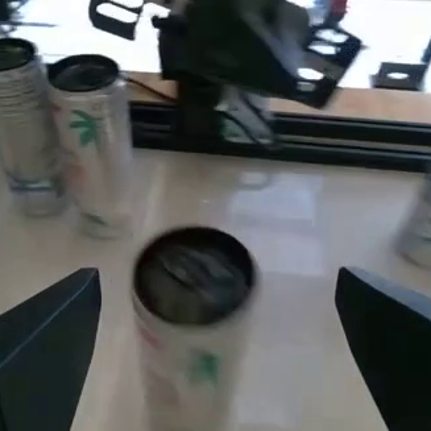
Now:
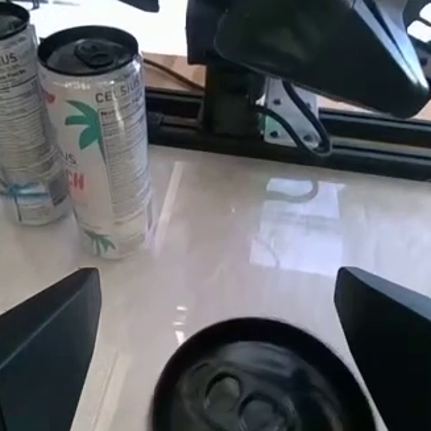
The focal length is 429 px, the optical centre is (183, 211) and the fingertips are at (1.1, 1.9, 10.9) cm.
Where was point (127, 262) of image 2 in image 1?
[120, 240]
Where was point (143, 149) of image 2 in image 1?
[128, 148]
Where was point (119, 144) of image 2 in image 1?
[110, 142]
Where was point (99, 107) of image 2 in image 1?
[95, 114]
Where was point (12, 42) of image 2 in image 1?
[25, 69]
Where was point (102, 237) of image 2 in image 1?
[98, 219]
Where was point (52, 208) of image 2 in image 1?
[55, 199]
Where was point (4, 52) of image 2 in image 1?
[19, 76]
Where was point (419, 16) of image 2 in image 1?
[318, 37]
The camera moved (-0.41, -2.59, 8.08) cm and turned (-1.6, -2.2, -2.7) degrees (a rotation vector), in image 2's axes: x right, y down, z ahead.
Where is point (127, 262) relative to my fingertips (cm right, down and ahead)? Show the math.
Match in image 1: (120, 240)
Lens distortion: small
Corrected for the turn = (120, 240) rotated by (1.6, 2.2, 2.7) degrees = (136, 225)
Parallax in y = 225 - 262 = -37 px
Pixels from centre = 225 - 211 = 14 px
Depth = (focal length * move down - pixels from centre * move ahead) / parallax = (429 * (-2.59) - 14 * 8.08) / (-37) = (-1111.11 - 113.12) / (-37) = -1224.23 / (-37) = 33.1 cm
Right of the camera = (x - centre x) * depth / focal length = (127 - 183) * 33.1 / 429 = -4.3 cm
Down from the camera = (y - centre y) * depth / focal length = (262 - 211) * 33.1 / 429 = 3.9 cm
Offset = (right, down, depth) - fingertips = (-4.3, 3.9, 33.1) - (1.1, 1.9, 10.9) = (-5.4, 2.0, 22.2) cm
Between the fingers? no
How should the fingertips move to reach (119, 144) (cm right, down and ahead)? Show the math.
Match in image 1: (110, 142)
Lens distortion: small
Corrected for the turn = (110, 142) rotated by (1.6, 2.2, 2.7) degrees = (130, 127)
Parallax in y = 127 - 144 = -17 px
Pixels from centre = 127 - 211 = -84 px
Depth = (focal length * move down - pixels from centre * move ahead) / parallax = (429 * (-2.59) - (-84) * 8.08) / (-17) = (-1111.11 - (-678.72)) / (-17) = -432.39 / (-17) = 25.4 cm
Right of the camera = (x - centre x) * depth / focal length = (119 - 183) * 25.4 / 429 = -3.8 cm
Down from the camera = (y - centre y) * depth / focal length = (144 - 211) * 25.4 / 429 = -4.0 cm
Offset = (right, down, depth) - fingertips = (-3.8, -4.0, 25.4) - (1.1, 1.9, 10.9) = (-4.9, -5.9, 14.5) cm
Between the fingers? no
